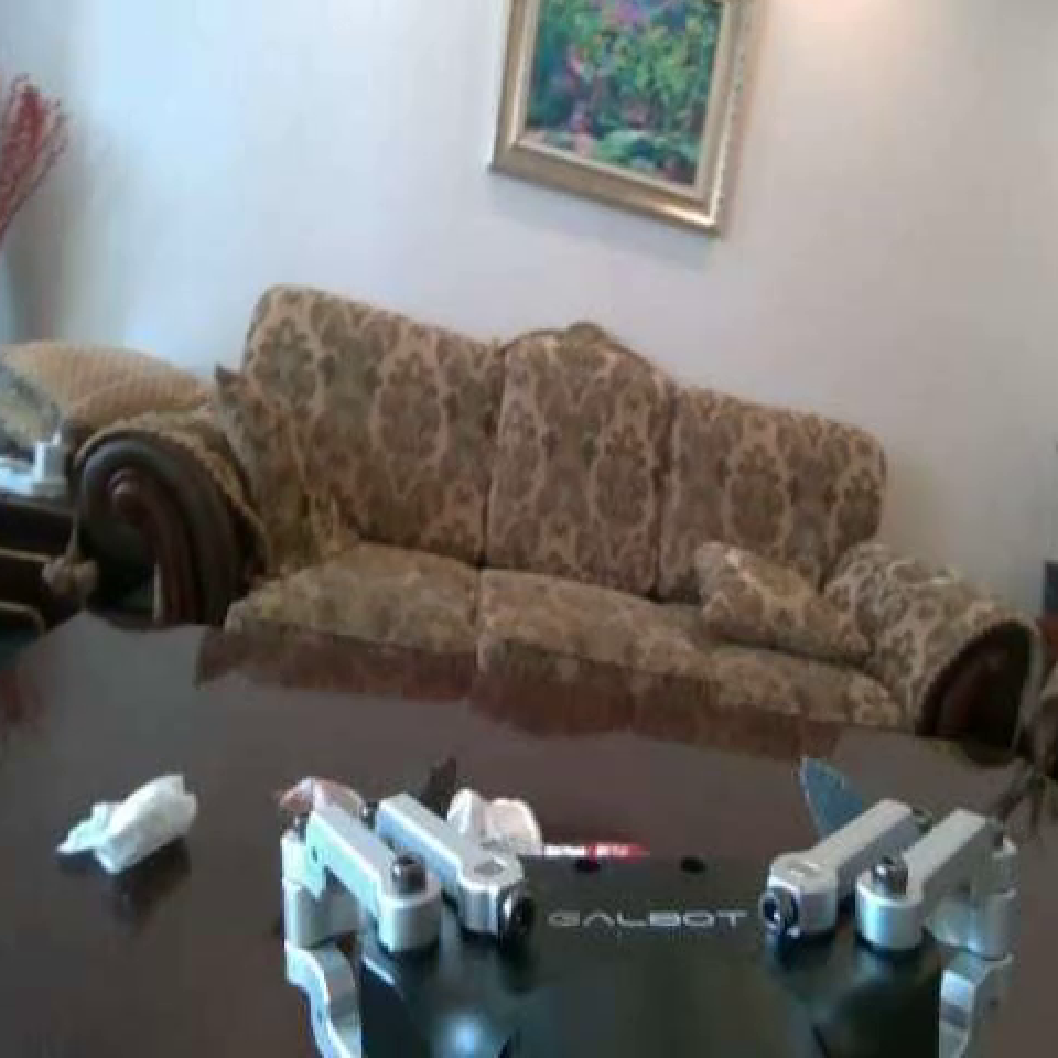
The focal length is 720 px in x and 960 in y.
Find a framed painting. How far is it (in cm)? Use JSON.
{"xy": [620, 89], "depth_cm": 232.9}
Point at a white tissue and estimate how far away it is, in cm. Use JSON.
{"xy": [131, 827], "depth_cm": 60.9}
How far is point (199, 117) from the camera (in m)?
2.166
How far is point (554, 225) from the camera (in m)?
2.370
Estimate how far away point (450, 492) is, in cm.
208.4
